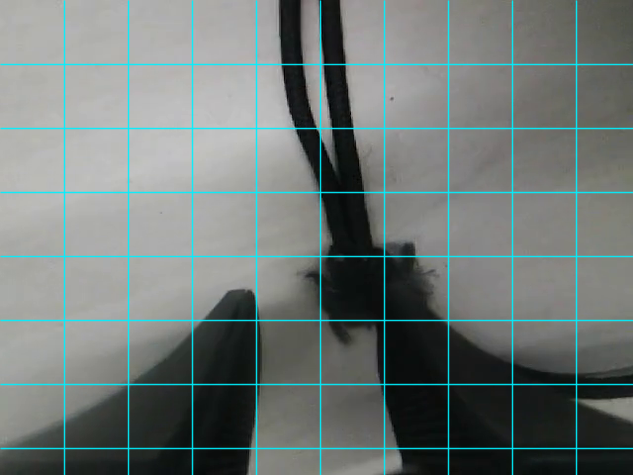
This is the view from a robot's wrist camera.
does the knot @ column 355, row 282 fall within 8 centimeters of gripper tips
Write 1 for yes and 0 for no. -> 1
